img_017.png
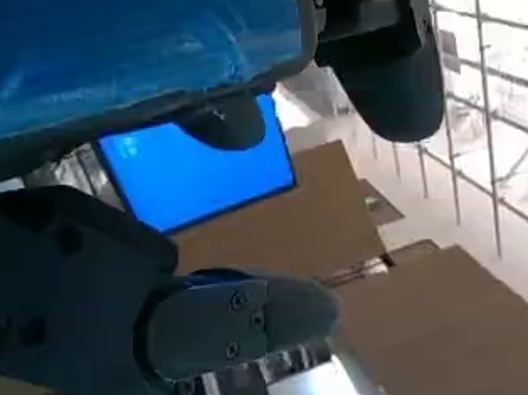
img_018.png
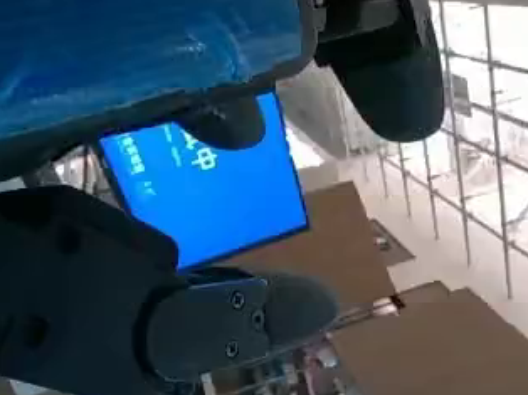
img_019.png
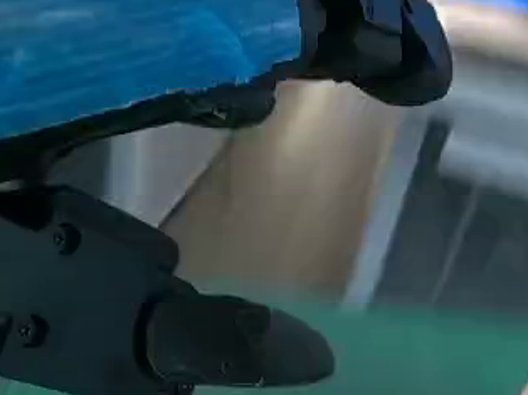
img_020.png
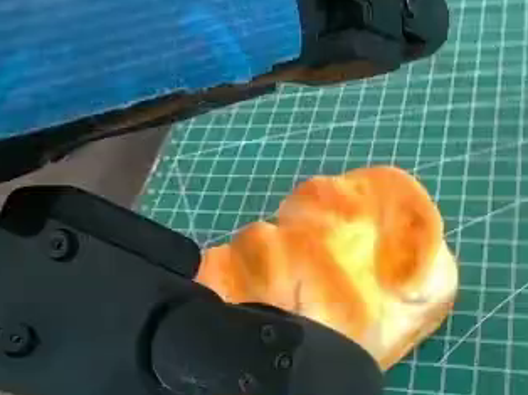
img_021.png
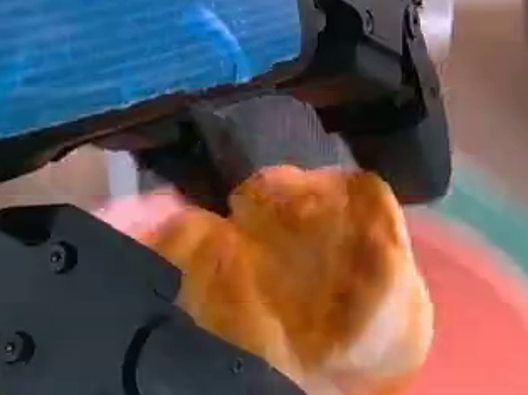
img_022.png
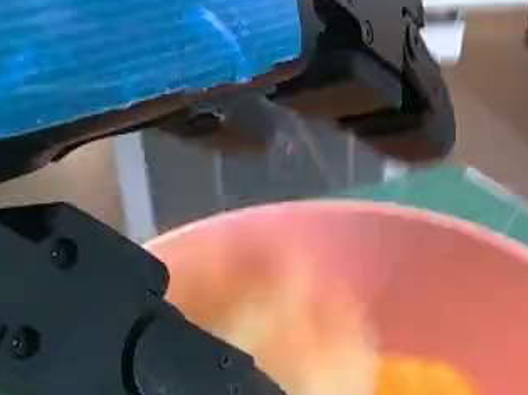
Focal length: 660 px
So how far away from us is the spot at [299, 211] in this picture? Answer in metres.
Approximately 0.28 metres.
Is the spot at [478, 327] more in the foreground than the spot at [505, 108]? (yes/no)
yes
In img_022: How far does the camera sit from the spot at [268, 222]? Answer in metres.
0.28 metres.
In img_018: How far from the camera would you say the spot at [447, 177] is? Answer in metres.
Looks like 4.71 metres.
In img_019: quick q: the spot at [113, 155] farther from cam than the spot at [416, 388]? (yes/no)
yes
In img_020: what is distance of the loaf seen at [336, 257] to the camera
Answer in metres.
0.18 metres or so.
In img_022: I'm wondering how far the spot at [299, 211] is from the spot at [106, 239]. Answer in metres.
About 0.19 metres, straight-line.
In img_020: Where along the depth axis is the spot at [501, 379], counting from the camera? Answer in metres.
0.19 metres.
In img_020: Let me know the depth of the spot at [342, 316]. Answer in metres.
Looks like 0.17 metres.
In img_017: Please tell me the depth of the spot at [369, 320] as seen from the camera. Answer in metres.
The spot at [369, 320] sits about 3.23 metres away.
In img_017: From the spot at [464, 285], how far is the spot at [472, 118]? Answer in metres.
I'd say 1.45 metres.
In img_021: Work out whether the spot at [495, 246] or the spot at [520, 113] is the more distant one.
Probably the spot at [520, 113].
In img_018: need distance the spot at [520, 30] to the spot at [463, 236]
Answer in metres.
Approximately 1.51 metres.
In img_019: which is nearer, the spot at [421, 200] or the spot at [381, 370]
The nearer one is the spot at [381, 370].
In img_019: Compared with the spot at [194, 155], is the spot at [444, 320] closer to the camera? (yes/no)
yes
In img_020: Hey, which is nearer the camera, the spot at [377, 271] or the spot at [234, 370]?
The spot at [234, 370] sits closer.
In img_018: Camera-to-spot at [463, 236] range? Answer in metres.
About 4.57 metres.
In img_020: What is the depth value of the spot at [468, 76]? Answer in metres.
It's about 0.28 metres away.
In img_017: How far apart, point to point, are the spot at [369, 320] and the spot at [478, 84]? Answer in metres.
approx 1.81 metres
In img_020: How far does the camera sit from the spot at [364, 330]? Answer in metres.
It's 0.17 metres away.
